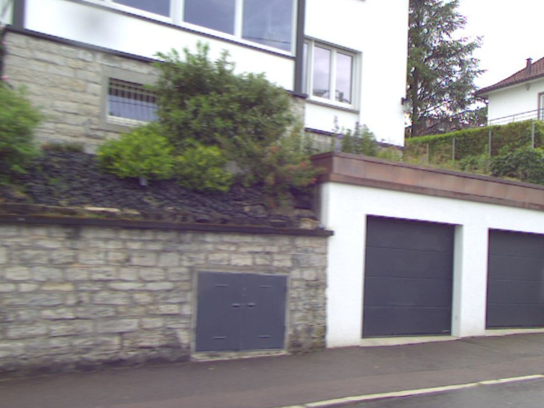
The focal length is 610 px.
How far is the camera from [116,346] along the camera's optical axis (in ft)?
26.0

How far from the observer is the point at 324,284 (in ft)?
32.8

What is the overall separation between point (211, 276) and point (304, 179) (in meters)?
2.59

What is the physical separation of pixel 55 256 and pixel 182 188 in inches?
90.4

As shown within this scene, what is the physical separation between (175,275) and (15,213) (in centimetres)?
223

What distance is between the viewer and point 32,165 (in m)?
8.58

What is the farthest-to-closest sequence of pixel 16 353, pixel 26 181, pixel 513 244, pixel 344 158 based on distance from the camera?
pixel 513 244 → pixel 344 158 → pixel 26 181 → pixel 16 353

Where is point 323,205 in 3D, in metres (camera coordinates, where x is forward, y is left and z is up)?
(10.07, -0.84, -0.03)

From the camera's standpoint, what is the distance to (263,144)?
1044cm

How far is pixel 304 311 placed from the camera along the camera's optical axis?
31.5 feet

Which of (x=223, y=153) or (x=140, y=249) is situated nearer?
(x=140, y=249)

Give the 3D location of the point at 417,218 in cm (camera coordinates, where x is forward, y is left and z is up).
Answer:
(1140, -270, -26)

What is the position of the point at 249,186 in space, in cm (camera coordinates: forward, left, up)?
(1001, 36, 26)

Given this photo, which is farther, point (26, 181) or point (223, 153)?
point (223, 153)

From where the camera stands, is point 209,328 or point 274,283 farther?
point 274,283

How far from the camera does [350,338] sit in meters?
10.2

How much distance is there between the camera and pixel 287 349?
9244 mm

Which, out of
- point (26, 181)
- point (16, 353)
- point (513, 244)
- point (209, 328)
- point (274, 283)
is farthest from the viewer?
point (513, 244)

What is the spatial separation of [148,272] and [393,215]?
15.8 feet

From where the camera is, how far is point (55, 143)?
31.5ft

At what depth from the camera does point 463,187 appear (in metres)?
11.9

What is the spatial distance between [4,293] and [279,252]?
13.0 feet

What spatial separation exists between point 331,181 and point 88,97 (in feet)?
15.3
